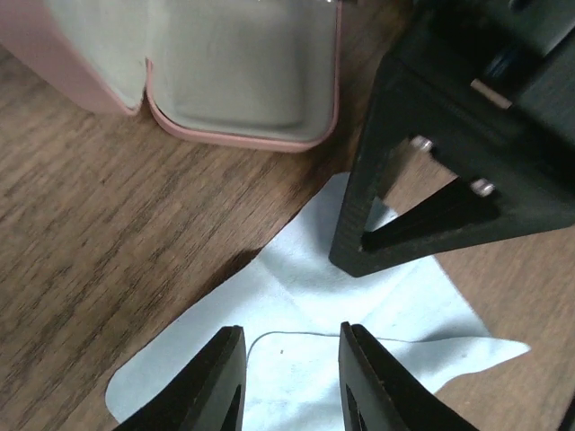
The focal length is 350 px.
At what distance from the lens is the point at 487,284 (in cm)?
17.9

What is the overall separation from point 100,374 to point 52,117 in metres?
0.09

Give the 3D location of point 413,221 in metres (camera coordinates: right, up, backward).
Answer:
(0.045, -0.001, -0.129)

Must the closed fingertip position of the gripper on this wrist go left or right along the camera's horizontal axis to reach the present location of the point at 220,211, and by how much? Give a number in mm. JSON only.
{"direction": "left", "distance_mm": 28}

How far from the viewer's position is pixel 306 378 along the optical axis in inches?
5.65

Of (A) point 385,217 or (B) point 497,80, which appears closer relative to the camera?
(B) point 497,80

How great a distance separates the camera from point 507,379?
0.18 meters

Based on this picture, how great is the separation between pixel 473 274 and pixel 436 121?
117 mm

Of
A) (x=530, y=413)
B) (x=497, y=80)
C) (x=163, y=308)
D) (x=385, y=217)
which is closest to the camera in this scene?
(x=497, y=80)

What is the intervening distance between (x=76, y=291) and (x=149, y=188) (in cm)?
4.3

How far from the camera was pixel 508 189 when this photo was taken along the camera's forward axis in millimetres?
91

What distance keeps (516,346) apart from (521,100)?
0.472 ft

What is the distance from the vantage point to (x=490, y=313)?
0.587 feet

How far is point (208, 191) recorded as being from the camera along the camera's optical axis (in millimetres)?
134

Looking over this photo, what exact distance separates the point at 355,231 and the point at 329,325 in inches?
1.81

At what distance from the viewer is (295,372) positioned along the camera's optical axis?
0.14 m

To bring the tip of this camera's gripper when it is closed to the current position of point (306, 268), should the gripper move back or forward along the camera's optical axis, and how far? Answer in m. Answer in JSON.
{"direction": "forward", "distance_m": 0.050}

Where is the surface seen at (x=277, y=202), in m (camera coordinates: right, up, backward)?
(-0.006, 0.007, -0.143)

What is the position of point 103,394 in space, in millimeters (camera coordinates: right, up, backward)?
(-65, -61, -120)

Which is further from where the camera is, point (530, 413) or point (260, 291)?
point (530, 413)

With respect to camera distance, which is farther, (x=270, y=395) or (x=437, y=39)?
(x=270, y=395)

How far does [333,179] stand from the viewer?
0.495 ft

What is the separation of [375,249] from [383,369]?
0.219 ft

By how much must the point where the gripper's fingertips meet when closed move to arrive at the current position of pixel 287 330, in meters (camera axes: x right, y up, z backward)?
(-0.002, -0.011, -0.047)

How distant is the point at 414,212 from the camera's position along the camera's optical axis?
0.435ft

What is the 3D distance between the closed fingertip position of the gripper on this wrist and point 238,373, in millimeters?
17

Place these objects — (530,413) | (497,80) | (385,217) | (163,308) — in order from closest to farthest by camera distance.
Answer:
(497,80) < (163,308) < (385,217) < (530,413)
